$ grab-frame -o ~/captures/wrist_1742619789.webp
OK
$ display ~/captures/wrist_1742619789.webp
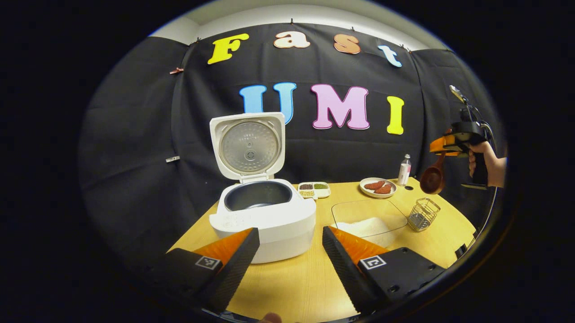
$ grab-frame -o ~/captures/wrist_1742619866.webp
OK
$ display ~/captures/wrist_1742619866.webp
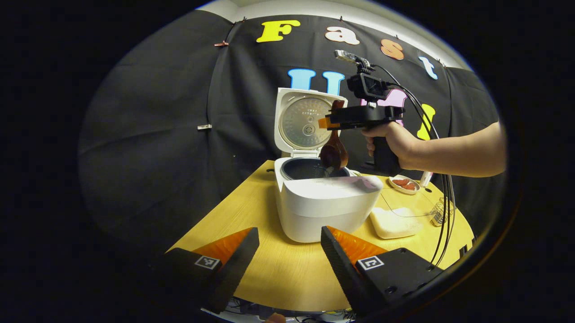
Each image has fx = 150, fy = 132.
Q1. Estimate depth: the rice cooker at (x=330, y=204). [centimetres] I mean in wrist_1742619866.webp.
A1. about 24.6cm

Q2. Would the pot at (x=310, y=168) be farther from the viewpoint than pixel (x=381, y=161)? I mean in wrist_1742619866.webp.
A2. yes

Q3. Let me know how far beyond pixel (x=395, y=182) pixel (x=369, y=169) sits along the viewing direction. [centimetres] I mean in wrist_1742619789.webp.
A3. about 12.8cm

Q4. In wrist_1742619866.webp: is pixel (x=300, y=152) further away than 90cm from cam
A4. no

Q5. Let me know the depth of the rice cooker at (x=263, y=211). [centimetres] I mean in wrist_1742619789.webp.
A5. about 26.4cm

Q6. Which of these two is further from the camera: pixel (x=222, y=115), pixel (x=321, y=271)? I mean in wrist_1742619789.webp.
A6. pixel (x=222, y=115)

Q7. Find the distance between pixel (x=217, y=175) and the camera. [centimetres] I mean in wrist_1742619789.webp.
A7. about 86.6cm

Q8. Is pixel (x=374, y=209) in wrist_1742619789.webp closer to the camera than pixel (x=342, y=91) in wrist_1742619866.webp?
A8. yes

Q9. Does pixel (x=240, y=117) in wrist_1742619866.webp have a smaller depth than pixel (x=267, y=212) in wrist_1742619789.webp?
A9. no

